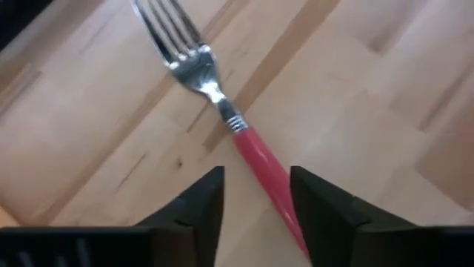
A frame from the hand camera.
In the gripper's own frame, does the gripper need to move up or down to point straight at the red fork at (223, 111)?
up
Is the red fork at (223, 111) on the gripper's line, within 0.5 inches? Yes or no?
no
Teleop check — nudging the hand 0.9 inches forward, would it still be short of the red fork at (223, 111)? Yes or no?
yes
